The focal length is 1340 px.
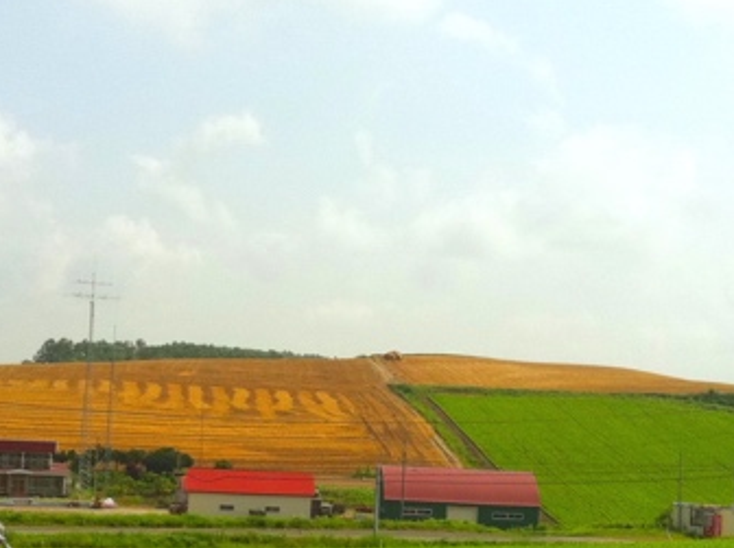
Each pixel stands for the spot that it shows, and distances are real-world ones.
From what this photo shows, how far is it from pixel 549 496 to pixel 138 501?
21.9 meters

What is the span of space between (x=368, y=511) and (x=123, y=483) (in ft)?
40.1

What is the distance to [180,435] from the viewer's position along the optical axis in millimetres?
70251

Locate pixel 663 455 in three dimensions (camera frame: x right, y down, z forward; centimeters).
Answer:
(1748, 1082, 7946)

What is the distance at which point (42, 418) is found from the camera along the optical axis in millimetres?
67938

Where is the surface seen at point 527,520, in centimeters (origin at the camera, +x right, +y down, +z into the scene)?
(813, 1257, 6749)

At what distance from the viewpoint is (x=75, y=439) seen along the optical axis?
67007 mm

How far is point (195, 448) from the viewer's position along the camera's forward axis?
68876mm

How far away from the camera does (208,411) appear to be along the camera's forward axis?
75.2m

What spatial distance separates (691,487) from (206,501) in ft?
95.1

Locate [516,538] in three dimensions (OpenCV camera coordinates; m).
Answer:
(6.49, 11.53, 57.74)

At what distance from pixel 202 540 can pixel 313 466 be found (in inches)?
852

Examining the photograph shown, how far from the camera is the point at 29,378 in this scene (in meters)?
75.5

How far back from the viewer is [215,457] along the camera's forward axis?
6765cm

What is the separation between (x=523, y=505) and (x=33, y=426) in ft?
82.8

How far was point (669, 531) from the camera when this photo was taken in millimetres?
64866

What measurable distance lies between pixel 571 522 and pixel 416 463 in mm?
9023

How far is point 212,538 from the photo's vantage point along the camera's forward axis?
159 feet
